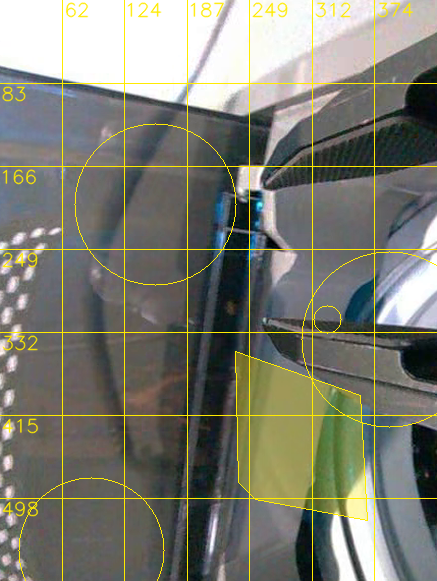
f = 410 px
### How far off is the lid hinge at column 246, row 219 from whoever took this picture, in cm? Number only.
23.1

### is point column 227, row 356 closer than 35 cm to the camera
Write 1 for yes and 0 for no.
1

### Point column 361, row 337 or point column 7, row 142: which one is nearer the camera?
point column 361, row 337

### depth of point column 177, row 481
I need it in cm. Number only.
30.0

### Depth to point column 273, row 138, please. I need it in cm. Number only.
20.1

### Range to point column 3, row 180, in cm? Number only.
20.5

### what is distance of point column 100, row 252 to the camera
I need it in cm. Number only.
23.0

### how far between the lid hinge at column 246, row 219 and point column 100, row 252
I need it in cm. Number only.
8.4

